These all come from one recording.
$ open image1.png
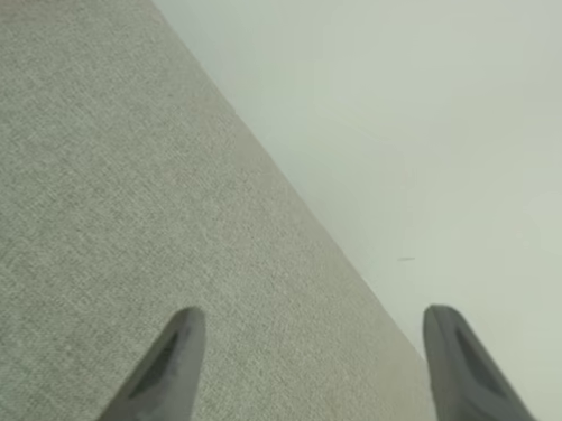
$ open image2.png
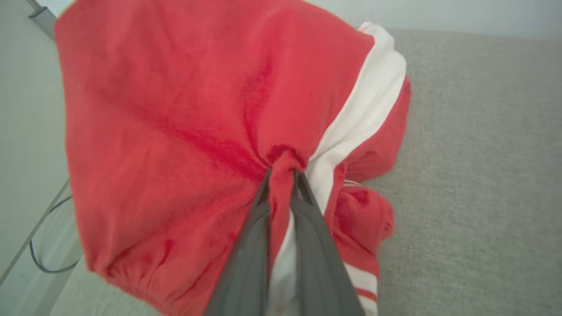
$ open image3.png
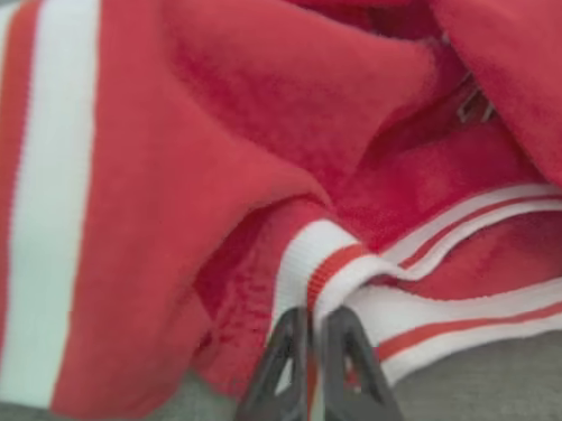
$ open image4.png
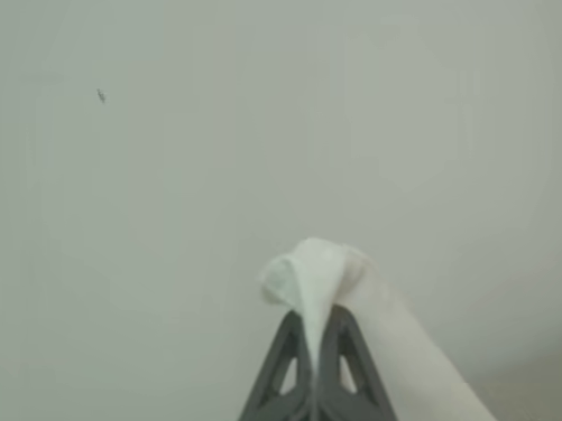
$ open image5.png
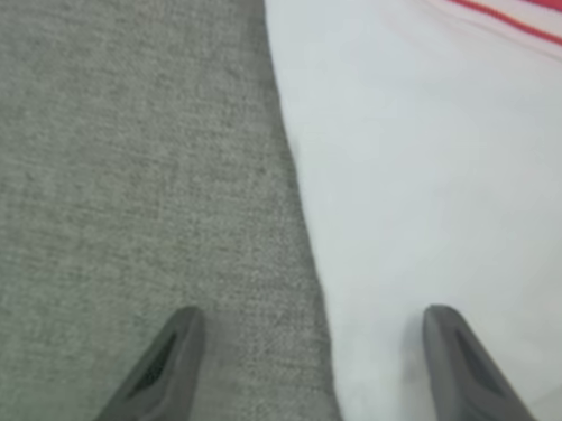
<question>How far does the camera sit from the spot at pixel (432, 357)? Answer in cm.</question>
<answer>9.5</answer>
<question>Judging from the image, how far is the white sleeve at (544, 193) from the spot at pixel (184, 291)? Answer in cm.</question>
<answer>8.8</answer>
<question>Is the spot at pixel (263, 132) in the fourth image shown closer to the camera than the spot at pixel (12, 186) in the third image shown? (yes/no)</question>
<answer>no</answer>
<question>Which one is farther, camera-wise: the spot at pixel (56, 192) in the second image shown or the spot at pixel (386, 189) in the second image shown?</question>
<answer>spot at pixel (56, 192) in the second image shown</answer>
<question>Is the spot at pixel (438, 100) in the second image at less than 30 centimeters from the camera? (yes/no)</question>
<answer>yes</answer>
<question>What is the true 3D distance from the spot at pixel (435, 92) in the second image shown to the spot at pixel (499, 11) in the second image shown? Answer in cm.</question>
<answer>27.3</answer>
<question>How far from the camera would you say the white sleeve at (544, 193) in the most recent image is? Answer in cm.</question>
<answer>13.0</answer>
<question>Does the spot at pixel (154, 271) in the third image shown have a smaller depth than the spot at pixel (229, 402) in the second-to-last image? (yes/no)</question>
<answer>yes</answer>
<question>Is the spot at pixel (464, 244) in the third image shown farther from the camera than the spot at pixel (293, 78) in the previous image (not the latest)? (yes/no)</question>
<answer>no</answer>
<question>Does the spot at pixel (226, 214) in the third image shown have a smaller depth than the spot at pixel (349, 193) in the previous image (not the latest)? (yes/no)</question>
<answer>yes</answer>
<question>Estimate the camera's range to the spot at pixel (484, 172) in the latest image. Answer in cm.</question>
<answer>12.8</answer>
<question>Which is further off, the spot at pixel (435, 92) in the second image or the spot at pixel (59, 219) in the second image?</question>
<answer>spot at pixel (59, 219) in the second image</answer>
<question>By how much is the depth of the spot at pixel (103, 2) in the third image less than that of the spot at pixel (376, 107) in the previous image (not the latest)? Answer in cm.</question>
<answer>39.2</answer>
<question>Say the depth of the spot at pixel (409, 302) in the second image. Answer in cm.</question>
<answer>10.9</answer>
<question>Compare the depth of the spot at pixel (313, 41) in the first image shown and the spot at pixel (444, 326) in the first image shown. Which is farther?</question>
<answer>spot at pixel (313, 41) in the first image shown</answer>
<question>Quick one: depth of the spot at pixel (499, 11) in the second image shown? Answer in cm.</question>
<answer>28.6</answer>
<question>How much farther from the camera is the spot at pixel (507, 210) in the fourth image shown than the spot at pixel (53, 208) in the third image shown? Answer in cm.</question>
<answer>46.0</answer>
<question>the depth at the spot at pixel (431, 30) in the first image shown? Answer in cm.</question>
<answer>54.2</answer>
